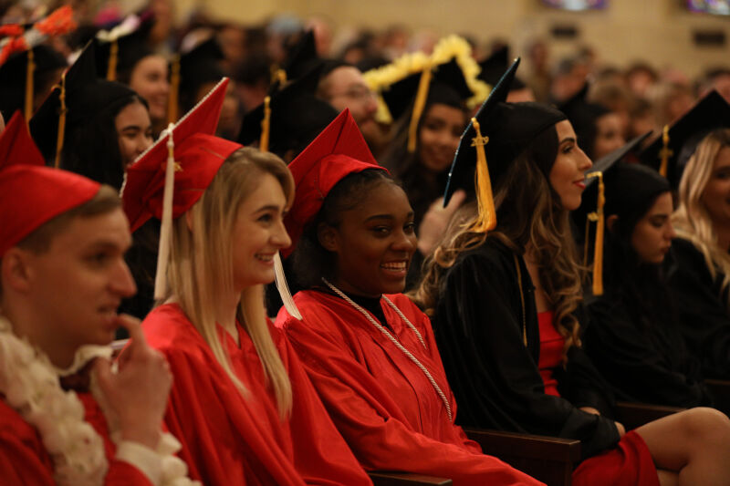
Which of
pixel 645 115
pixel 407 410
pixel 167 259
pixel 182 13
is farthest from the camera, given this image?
pixel 182 13

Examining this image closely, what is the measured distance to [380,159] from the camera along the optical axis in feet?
35.4

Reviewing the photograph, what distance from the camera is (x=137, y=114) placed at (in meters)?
7.74

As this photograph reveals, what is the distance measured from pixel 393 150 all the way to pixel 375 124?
2.77 ft

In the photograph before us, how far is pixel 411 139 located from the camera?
1047cm

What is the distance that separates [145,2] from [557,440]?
1476 centimetres

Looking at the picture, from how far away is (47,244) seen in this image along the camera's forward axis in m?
3.82

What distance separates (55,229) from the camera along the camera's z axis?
3.83m

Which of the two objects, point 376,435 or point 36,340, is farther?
point 376,435

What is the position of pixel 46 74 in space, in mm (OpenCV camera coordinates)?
(-1544, -817, 8863)

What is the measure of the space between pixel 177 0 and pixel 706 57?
8980 millimetres

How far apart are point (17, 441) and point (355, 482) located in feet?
4.93

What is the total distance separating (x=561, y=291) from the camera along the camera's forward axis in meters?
7.23

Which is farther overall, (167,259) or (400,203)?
(400,203)

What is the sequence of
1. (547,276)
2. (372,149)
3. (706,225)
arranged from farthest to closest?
(372,149)
(706,225)
(547,276)

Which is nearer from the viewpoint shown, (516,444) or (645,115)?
(516,444)

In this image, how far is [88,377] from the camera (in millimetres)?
4117

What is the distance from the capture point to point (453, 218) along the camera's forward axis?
7.28m

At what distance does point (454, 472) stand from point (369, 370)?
0.50 m

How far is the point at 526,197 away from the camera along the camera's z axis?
7015mm

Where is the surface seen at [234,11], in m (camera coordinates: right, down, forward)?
(-1.76, -3.12, 24.63)

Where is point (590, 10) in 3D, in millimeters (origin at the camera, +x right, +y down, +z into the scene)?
(3384, -3486, 27430)

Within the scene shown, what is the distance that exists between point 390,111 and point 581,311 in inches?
144
